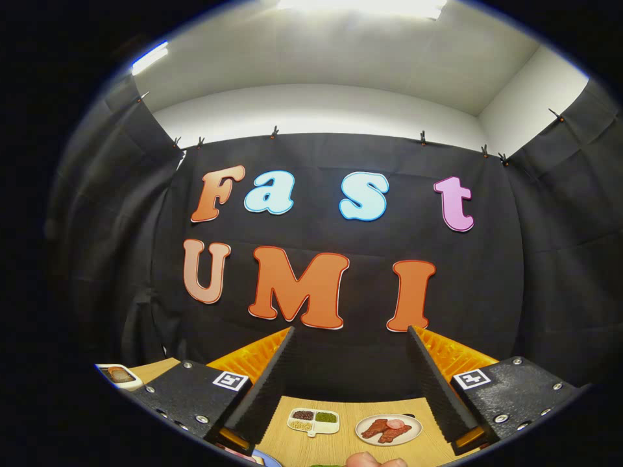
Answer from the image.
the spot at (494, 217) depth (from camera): 63.9 cm
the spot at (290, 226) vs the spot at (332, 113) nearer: The spot at (290, 226)
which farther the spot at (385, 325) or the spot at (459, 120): The spot at (459, 120)
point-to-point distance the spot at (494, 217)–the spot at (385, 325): 67.4 cm
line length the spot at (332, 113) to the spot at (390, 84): 79.2 cm
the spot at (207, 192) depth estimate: 93.7 cm
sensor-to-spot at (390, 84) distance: 148.0 cm
